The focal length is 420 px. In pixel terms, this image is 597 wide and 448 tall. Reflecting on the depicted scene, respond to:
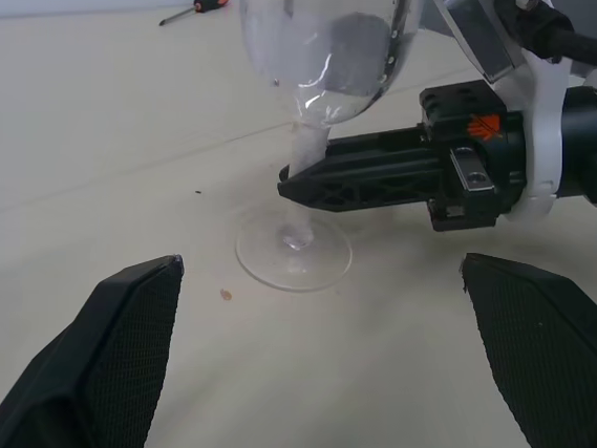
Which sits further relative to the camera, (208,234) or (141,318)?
(208,234)

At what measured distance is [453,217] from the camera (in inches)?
7.39

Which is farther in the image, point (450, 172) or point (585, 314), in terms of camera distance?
point (450, 172)

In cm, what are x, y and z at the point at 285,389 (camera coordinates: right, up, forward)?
(-0.5, -6.9, 17.0)

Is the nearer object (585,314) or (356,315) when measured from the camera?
(585,314)

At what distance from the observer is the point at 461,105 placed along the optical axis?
0.169 m

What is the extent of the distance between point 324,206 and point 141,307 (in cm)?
12.5

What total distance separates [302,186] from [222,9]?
547mm

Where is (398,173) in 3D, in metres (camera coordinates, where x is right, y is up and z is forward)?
(0.042, 0.021, 0.175)

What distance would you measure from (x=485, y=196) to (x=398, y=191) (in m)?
0.040

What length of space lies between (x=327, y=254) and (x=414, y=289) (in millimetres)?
51

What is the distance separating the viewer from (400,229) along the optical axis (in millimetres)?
259

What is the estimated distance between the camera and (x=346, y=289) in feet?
0.709

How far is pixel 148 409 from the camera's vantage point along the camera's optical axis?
0.076 m

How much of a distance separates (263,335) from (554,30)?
0.517 ft

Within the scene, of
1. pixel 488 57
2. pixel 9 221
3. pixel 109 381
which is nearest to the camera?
pixel 109 381

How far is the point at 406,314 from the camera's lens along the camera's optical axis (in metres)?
0.207

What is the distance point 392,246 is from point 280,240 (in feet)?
0.219

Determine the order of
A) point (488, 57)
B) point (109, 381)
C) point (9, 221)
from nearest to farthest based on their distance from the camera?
point (109, 381) < point (488, 57) < point (9, 221)

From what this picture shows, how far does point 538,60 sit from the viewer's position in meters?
0.147

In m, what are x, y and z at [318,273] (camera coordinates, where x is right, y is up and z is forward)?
(0.011, -0.027, 0.223)

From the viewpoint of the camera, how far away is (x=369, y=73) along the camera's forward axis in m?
0.150

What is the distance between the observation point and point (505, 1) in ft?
0.458
